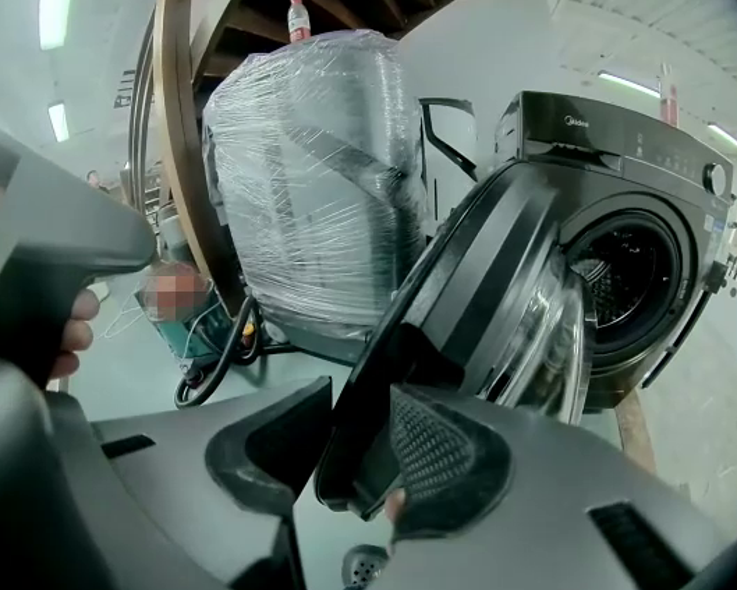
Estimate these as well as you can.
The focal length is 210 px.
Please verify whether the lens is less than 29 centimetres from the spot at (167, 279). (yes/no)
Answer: No
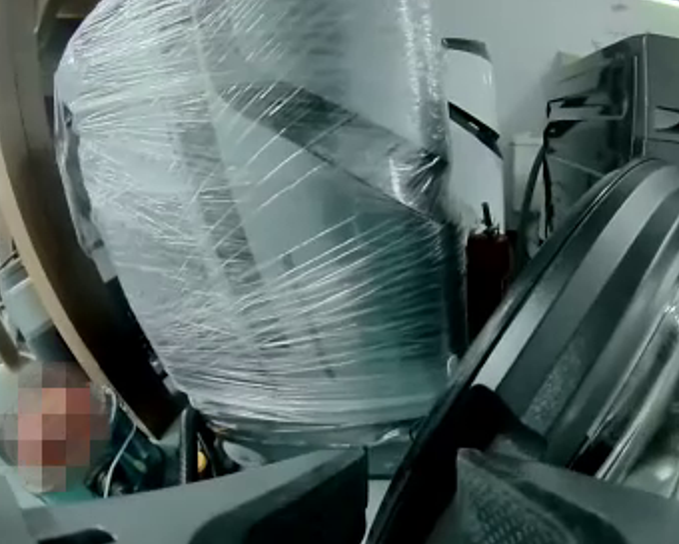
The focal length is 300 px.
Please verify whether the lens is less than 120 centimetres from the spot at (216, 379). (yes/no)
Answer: Yes
